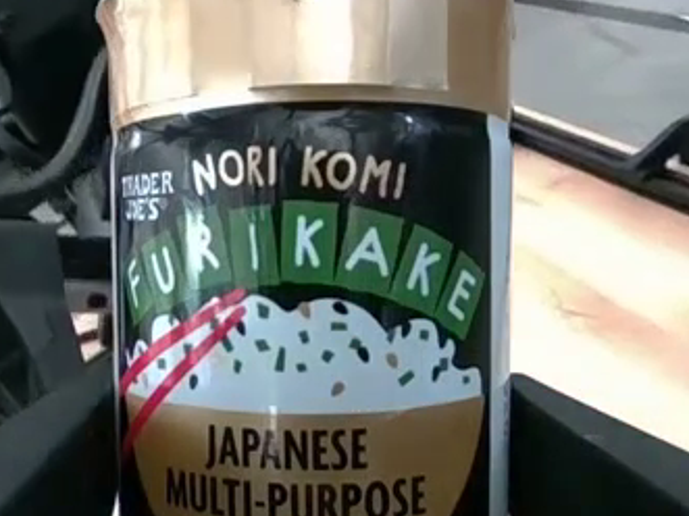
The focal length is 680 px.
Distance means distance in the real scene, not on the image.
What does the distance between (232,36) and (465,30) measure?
2.8cm

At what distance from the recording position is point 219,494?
7.7 cm

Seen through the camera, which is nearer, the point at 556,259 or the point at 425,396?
the point at 425,396

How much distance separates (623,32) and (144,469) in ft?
8.91

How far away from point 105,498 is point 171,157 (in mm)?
46

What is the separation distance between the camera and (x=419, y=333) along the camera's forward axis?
8.0cm

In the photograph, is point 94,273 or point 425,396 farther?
point 94,273

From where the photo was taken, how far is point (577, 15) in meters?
2.70

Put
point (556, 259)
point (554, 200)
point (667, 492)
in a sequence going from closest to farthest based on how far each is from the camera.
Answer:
1. point (667, 492)
2. point (556, 259)
3. point (554, 200)

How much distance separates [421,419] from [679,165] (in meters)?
0.57

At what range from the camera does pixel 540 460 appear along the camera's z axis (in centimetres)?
9.1

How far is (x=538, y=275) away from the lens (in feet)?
1.85

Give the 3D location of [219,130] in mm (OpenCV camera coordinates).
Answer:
(-15, -15, 77)

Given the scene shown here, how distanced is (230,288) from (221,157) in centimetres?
1.5

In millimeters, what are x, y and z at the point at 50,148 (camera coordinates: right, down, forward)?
(-115, -43, 253)

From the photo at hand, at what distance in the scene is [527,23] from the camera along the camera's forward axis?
2.78 m

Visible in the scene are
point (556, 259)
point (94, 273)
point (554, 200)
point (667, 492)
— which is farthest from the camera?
point (554, 200)

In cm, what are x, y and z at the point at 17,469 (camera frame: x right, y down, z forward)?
(-3.3, 2.2, 6.4)

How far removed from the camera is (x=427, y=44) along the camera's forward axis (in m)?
0.08

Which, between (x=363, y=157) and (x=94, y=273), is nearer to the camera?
(x=363, y=157)

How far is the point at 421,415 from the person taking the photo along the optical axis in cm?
8.0

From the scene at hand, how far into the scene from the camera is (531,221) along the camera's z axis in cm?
61.1
